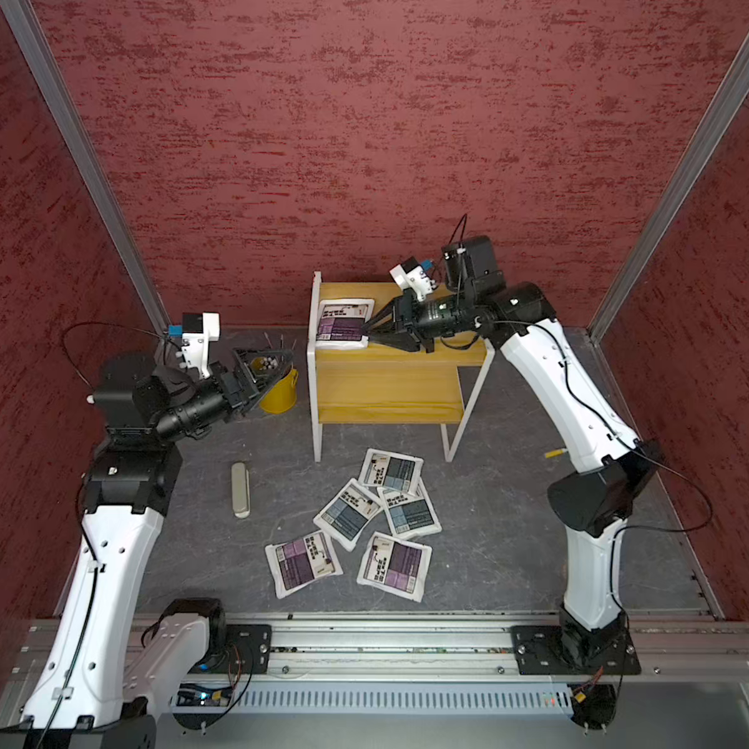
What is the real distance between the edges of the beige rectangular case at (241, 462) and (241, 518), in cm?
11.2
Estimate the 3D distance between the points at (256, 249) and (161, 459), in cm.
69.4
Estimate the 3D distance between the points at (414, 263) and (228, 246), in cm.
54.3
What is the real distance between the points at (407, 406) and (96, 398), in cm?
55.4
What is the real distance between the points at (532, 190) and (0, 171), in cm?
96.4
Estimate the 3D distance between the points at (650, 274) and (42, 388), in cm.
129.3
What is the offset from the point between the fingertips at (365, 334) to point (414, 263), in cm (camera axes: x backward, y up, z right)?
0.8, 11.4, 7.9
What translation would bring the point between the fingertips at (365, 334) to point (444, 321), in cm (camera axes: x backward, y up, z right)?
8.4, 1.3, 11.2
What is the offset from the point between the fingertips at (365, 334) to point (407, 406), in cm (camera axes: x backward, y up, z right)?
-14.6, -12.7, 8.4
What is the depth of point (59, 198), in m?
0.84
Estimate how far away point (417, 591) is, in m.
0.81
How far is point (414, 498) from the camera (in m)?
0.92
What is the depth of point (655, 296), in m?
1.04
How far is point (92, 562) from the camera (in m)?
0.42
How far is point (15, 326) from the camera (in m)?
0.73
